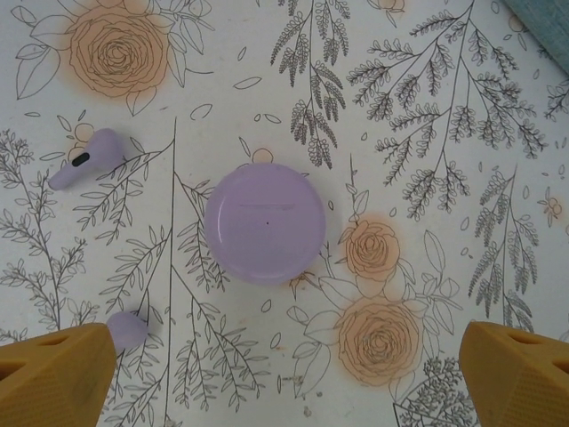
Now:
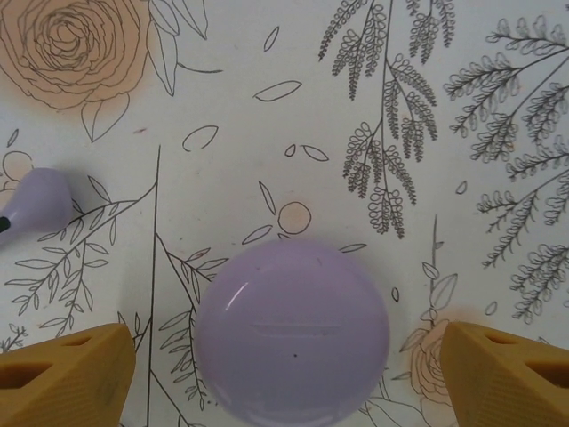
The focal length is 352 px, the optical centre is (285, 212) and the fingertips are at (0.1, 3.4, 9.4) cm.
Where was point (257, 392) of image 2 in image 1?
[244, 248]
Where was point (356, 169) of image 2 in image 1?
[298, 127]
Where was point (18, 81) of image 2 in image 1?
[86, 81]
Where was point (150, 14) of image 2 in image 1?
[169, 41]
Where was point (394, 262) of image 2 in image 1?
[327, 184]
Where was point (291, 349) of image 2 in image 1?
[264, 219]
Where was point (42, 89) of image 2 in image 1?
[101, 85]
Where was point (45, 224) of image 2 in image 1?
[106, 163]
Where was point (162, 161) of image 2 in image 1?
[177, 126]
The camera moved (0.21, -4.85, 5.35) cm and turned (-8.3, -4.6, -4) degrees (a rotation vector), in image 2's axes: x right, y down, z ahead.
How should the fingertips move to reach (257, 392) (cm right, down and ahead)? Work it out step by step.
In image 1: (244, 248)
Lens distortion: small
With the camera's turn undone = (244, 248) rotated by (8.3, 4.6, 4) degrees = (272, 195)
Shift in y = 195 - 392 = -197 px
Pixels from centre = 195 - 212 = -17 px
Depth = (focal length * move down - pixels from centre * move ahead) / shift = (352 * (-4.85) - (-17) * 5.35) / (-197) = (-1707.2 - (-90.95)) / (-197) = -1616.25 / (-197) = 8.2 cm
Right of the camera = (x - centre x) * depth / focal length = (257 - 285) * 8.2 / 352 = -0.7 cm
Down from the camera = (y - centre y) * depth / focal length = (392 - 212) * 8.2 / 352 = 4.2 cm
Offset = (right, down, depth) - fingertips = (-0.7, 4.2, 8.2) - (0.1, 3.4, 9.4) = (-0.8, 0.8, -1.2) cm
Is that point where the fingertips would close? yes
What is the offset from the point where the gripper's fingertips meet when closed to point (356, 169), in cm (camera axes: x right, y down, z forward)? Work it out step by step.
In image 1: (298, 127)
Lens distortion: small
With the camera's turn undone = (298, 127) rotated by (8.3, 4.6, 4) degrees = (336, 72)
Shift in y = 72 - 169 = -97 px
Pixels from centre = 72 - 212 = -140 px
Depth = (focal length * move down - pixels from centre * move ahead) / shift = (352 * (-4.85) - (-140) * 5.35) / (-97) = (-1707.2 - (-749)) / (-97) = -958.2 / (-97) = 9.9 cm
Right of the camera = (x - centre x) * depth / focal length = (356 - 285) * 9.9 / 352 = 2.0 cm
Down from the camera = (y - centre y) * depth / focal length = (169 - 212) * 9.9 / 352 = -1.2 cm
Offset = (right, down, depth) - fingertips = (2.0, -1.2, 9.9) - (0.1, 3.4, 9.4) = (1.9, -4.6, 0.5) cm
Is that point where the fingertips would close? no
